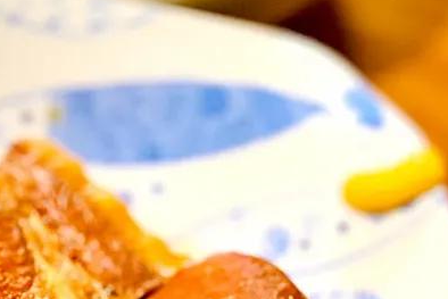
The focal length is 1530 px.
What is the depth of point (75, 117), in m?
0.361
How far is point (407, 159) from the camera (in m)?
0.352
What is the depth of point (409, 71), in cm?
42.5
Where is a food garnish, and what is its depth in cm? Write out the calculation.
Position in the image: (395, 183)
Edge pixels: (346, 201), (444, 165)
Size in the image = √((444 - 346)² + (201 - 165)²) = 104 px
Physical size ≈ 2.4 cm
Depth = focal length · physical size / size in the image = 1530 · 2.4 / 104 = 35.3 cm
